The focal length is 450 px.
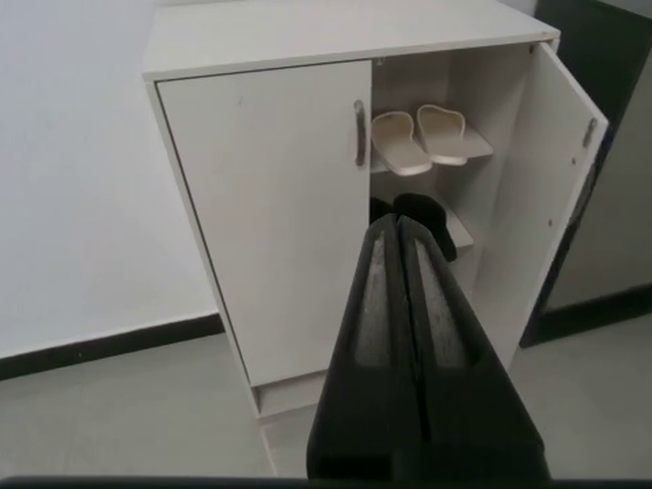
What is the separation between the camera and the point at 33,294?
2.812 feet

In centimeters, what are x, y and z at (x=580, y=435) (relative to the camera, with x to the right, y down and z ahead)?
(49.2, 36.9, 82.2)

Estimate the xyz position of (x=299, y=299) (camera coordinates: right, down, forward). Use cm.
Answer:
(-3.8, 8.1, 66.1)

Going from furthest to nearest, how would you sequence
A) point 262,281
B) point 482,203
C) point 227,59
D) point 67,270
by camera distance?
point 67,270
point 482,203
point 262,281
point 227,59

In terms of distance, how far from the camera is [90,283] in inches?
34.18

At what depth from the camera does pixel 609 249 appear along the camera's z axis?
778 millimetres

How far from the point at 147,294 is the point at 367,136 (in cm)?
61.2

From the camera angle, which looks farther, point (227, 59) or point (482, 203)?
point (482, 203)

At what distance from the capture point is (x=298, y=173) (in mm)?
520

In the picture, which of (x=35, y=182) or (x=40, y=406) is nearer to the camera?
(x=35, y=182)

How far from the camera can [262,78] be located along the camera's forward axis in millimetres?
440

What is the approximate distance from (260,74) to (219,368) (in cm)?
69.7

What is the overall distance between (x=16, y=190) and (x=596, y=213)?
0.91 metres

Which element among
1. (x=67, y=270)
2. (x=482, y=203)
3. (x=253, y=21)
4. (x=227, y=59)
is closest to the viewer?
(x=227, y=59)

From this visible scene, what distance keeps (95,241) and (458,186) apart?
64.5cm

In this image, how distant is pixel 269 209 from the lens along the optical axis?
54.3 centimetres

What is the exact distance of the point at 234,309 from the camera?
0.64 m

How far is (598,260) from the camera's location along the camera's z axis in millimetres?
789

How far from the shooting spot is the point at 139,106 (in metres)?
0.68

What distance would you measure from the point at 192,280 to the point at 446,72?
2.030ft

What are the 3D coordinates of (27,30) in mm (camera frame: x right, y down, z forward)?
(-373, -269, 596)

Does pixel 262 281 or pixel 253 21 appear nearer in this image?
pixel 253 21

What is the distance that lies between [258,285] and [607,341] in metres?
0.82
